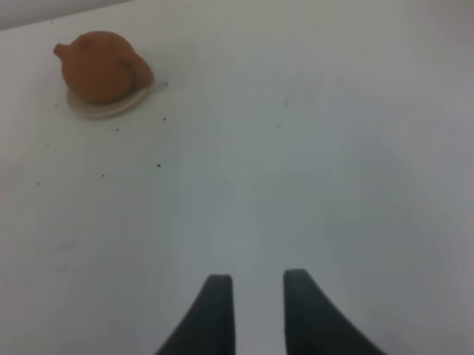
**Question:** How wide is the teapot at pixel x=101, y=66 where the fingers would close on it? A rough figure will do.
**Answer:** 9 centimeters

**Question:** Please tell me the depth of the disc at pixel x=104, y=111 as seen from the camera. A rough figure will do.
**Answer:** 54 centimeters

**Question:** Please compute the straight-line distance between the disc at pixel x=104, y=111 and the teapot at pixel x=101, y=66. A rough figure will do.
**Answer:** 6 centimeters

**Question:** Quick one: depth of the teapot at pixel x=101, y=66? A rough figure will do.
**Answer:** 50 centimeters

